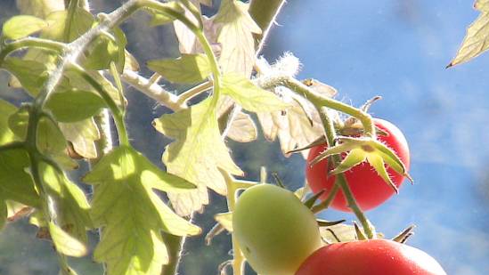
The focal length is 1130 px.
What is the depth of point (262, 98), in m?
0.388
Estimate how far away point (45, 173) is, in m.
0.357
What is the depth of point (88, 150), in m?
0.436
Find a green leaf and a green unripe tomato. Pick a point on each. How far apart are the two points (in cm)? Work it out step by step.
Green leaf: pixel (134, 225), depth ≈ 37.2 cm
Green unripe tomato: pixel (274, 230), depth ≈ 40.0 cm
Offset in the image plane ≈ 4.6 cm
Depth offset = 40.0 - 37.2 = 2.8 cm
Total distance = √(offset in the image plane² + depth offset²) = √(4.6² + 2.8²) = 5.4 cm
